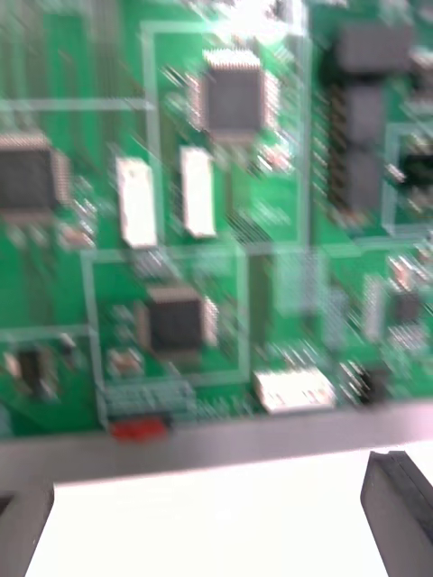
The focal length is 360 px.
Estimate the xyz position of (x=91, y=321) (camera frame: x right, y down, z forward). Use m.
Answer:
(-0.021, 0.006, 0.061)

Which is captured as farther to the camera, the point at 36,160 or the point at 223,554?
the point at 223,554

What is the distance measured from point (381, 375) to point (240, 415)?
1.14 inches

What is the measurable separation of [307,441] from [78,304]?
51 mm

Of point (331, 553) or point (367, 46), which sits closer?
point (367, 46)

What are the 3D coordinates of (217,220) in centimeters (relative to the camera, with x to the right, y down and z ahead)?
(0.1, -1.2, 6.0)

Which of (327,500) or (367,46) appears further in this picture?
(327,500)

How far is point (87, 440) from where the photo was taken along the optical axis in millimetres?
65

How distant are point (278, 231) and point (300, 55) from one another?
0.028 metres

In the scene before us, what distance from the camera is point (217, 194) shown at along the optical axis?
60mm

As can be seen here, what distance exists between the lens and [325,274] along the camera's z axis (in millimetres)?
64

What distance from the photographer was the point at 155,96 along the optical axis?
0.183ft

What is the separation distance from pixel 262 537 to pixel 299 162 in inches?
9.87

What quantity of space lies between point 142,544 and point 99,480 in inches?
7.94

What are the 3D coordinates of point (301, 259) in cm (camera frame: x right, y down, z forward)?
(1.6, -0.5, 6.3)

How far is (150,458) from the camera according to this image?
67 millimetres

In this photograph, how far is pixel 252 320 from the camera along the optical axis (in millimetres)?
64

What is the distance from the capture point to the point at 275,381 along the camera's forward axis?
0.066 meters

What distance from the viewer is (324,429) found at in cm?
7.0

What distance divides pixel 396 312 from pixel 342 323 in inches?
0.43

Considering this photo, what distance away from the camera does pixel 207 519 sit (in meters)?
0.224
